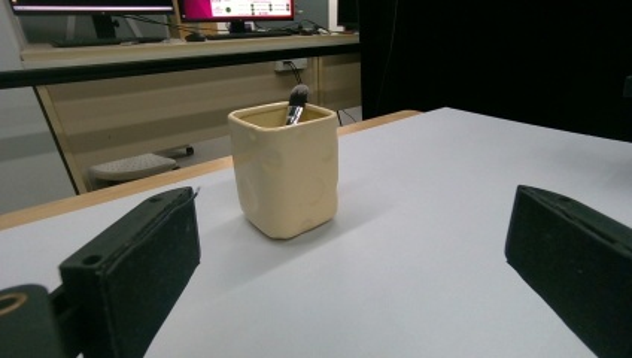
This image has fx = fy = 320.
Could you tell me whether the cup would fit into a gap 60 mm wide?
[A] Yes [B] No
[B]
From where this photo was taken, how far away is the brush?
[A] 696 mm [B] 322 mm
[B]
Please tell me the depth of the wooden desk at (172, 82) as seen from the camera.
[A] 1335 mm [B] 2524 mm
[A]
